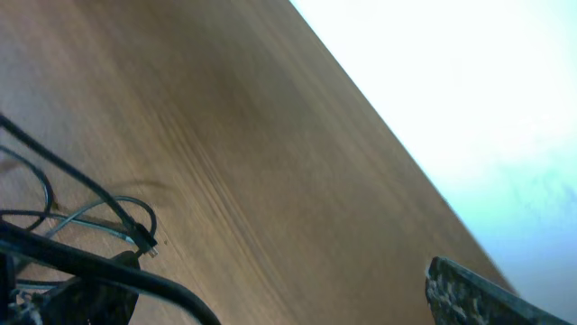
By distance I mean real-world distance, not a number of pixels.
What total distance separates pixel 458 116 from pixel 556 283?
0.354 metres

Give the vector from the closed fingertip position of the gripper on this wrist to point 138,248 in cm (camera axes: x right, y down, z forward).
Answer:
(-18.6, 7.5, 27.3)

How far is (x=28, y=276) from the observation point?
0.315 meters

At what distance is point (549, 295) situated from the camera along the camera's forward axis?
1.803ft

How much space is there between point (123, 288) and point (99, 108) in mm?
419

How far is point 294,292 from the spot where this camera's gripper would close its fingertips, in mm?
361

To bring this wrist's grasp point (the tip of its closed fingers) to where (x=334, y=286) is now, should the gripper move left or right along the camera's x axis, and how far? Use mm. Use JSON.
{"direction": "right", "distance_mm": 75}

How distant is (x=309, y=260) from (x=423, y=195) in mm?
306

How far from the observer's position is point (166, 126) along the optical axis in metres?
0.449

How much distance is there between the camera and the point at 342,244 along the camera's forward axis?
0.484 meters

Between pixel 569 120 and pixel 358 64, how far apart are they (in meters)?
0.367

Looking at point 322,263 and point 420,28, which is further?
point 420,28

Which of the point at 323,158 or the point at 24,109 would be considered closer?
the point at 24,109

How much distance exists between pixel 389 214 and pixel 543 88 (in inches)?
11.93

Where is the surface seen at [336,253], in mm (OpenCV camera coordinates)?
(82, 148, 473)

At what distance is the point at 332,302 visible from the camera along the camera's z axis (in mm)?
436

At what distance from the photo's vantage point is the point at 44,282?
0.318 meters

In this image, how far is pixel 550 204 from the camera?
484 millimetres

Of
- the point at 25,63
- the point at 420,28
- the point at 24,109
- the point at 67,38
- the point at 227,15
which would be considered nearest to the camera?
the point at 24,109

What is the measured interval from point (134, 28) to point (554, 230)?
0.800 meters

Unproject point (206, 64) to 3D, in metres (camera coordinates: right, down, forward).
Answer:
(-0.145, -0.176, 0.529)

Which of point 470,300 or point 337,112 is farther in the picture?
point 337,112

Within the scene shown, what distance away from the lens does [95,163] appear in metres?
0.389

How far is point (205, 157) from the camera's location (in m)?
0.454

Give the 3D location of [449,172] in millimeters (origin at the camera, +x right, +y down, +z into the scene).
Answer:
(332, 22, 591)

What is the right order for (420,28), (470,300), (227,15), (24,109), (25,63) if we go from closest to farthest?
(470,300), (24,109), (25,63), (420,28), (227,15)

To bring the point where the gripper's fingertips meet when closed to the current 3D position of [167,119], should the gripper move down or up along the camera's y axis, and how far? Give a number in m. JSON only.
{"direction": "up", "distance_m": 0.101}
